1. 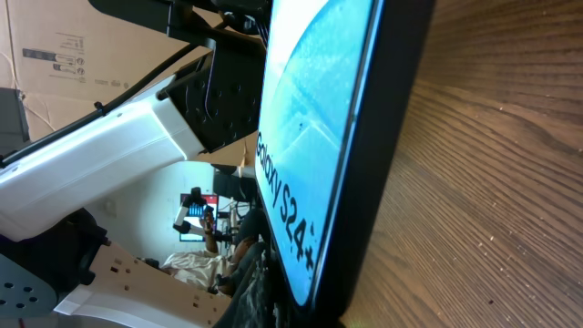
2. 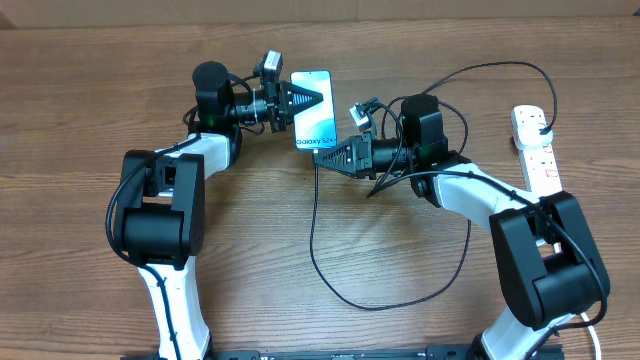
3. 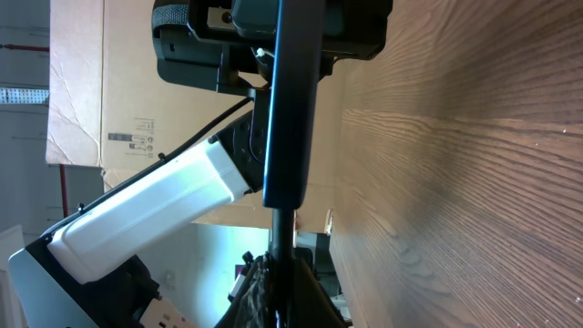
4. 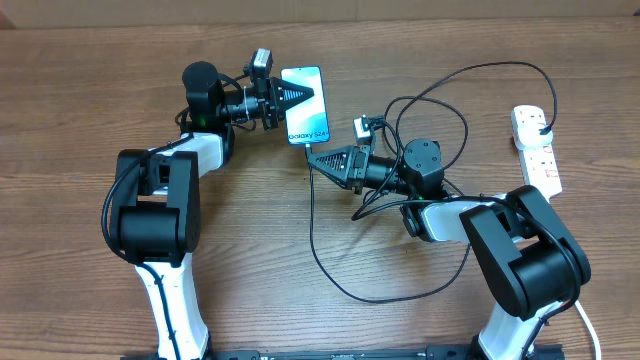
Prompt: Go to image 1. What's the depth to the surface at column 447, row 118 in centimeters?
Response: ~24.5 centimeters.

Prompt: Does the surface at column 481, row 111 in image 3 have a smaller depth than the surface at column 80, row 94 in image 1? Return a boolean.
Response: True

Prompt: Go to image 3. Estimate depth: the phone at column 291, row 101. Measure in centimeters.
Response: ~5.1 centimeters.

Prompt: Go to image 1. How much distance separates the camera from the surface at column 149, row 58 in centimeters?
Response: ~72.0 centimeters.

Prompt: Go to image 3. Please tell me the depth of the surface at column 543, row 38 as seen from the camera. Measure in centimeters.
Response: ~19.0 centimeters.

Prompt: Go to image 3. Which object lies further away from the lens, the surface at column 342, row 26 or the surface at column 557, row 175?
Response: The surface at column 557, row 175.

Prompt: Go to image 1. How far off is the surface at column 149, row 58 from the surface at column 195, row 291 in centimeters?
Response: ~58.6 centimeters.

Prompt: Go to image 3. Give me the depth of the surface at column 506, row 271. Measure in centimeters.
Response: ~21.0 centimeters.

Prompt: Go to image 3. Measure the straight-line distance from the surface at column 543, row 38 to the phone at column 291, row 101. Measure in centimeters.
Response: ~22.7 centimeters.

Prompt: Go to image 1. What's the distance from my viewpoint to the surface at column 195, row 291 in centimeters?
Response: ~37.7 centimeters.

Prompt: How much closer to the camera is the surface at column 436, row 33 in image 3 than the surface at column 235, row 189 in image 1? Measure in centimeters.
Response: 323.2 centimeters.

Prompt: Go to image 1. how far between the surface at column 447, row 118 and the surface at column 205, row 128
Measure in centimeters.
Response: ~19.7 centimeters.

